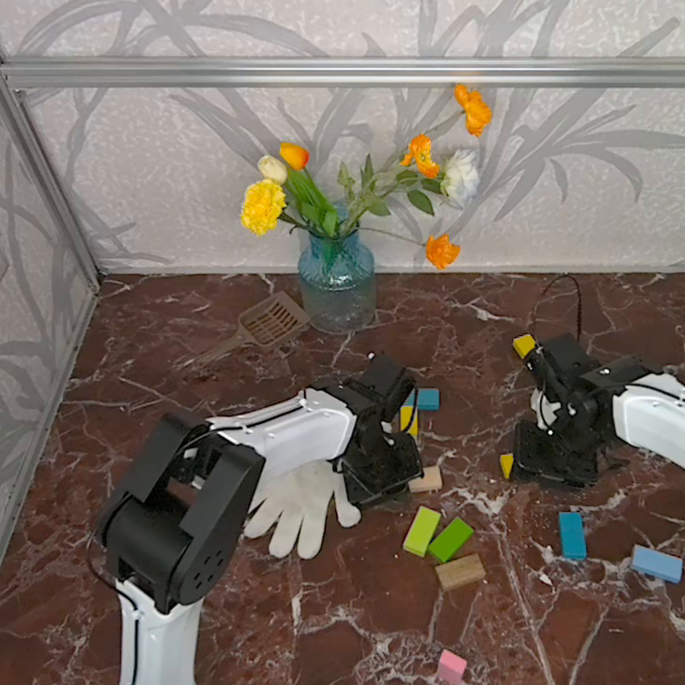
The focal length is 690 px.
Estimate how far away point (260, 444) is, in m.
0.565
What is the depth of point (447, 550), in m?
0.902
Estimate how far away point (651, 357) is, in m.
1.117
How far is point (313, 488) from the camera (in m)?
0.964
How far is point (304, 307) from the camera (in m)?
1.149
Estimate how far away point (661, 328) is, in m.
1.159
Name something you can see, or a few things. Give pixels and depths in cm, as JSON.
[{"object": "lime green block", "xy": [425, 522], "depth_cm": 92.5}, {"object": "dark green block", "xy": [449, 543], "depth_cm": 90.7}, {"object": "dark wood block", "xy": [466, 570], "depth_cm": 88.2}, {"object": "blue glass vase", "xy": [340, 300], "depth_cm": 106.5}, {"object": "pink block", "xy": [451, 666], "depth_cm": 76.8}]
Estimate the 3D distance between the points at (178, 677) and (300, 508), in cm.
33.6
